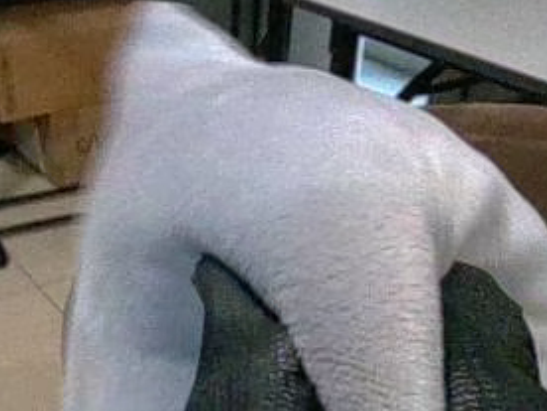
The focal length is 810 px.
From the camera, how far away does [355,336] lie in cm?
6.4

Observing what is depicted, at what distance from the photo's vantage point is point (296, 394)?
6.3 centimetres

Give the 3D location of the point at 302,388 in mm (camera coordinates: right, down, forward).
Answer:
(2, 14, 64)

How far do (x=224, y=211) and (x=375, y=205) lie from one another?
1.9 cm

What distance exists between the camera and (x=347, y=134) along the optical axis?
8.3 centimetres

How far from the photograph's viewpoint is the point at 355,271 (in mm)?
67

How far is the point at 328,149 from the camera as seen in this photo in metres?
0.080

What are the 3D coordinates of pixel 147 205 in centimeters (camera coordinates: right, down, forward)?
(-1.6, 0.0, 10.5)

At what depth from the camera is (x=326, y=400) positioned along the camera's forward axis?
63 mm

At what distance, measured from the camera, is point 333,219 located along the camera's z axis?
7.1cm

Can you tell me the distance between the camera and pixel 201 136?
3.94 inches

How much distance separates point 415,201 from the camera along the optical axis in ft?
0.243

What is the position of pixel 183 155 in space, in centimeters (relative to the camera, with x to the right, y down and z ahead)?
(-1.1, -0.6, 10.1)
